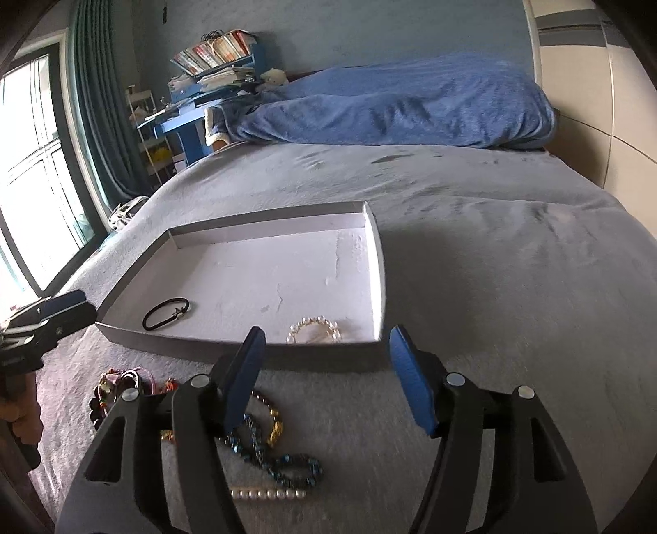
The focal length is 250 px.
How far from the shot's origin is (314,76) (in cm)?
95.0

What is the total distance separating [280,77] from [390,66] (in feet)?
2.540

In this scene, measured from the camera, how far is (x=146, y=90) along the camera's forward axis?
1.340m

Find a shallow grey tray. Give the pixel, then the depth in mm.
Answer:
[380, 288], 169 mm

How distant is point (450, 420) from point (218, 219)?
327 millimetres

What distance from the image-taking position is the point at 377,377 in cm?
15.5

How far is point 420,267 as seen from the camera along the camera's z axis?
0.236m

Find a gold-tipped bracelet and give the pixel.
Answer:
(277,424)

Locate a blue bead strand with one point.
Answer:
(271, 456)

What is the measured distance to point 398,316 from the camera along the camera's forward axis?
0.194 meters

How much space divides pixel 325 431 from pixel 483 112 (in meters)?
0.916

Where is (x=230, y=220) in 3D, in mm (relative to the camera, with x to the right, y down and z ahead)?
(-123, -64, 308)

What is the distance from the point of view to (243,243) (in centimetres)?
31.4

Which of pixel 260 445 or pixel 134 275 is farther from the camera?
pixel 134 275

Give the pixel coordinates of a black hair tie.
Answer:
(165, 314)

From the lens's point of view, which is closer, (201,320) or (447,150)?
(201,320)

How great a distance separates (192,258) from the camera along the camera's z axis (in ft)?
1.016

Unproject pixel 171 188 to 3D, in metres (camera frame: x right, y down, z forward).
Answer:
(-0.425, -0.223, 0.579)

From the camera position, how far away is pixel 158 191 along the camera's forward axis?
58.4 cm

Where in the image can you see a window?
[29, 185]

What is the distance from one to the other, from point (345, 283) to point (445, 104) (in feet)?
2.751

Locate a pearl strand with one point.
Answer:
(267, 493)

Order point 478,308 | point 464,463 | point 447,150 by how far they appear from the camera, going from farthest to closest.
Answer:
point 447,150
point 478,308
point 464,463
